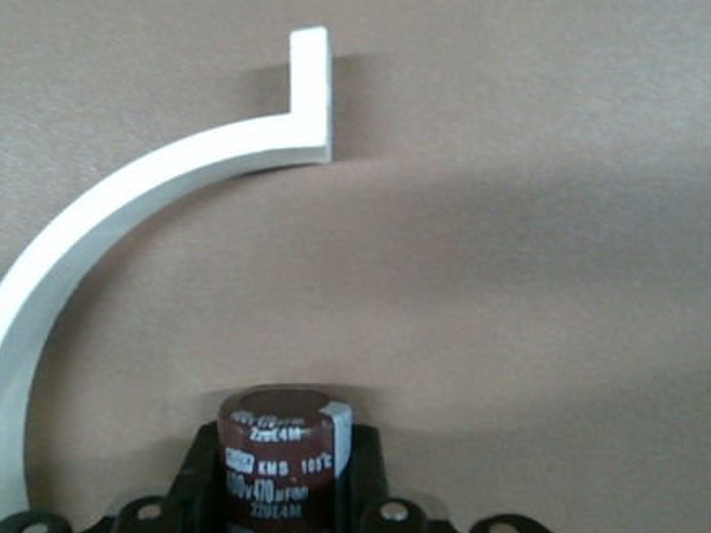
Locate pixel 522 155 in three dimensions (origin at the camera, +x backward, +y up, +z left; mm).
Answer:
(-155, 27, -41)

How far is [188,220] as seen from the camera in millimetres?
154

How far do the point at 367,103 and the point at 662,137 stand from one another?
2.85 inches

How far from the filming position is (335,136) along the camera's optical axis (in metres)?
0.153

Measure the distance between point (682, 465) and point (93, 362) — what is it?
0.494ft

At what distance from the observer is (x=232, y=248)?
155 mm

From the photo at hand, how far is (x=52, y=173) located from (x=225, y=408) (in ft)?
0.237

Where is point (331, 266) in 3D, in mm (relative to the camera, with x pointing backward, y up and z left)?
(-156, 0, 6)

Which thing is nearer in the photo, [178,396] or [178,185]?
[178,185]

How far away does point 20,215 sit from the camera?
0.501ft

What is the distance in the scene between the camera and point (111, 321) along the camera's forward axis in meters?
0.156

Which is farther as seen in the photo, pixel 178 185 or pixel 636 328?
pixel 636 328

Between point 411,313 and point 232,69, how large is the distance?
0.244 feet

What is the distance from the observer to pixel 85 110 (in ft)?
0.495

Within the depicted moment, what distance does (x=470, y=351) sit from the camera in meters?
0.159

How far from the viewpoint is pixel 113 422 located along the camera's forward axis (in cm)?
15.8

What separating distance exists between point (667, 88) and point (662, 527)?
0.110m

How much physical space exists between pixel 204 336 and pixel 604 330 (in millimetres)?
99

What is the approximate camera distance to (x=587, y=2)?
5.98 inches

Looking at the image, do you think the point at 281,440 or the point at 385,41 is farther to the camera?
the point at 385,41

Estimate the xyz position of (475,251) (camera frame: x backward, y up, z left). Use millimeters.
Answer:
(-157, 4, -29)
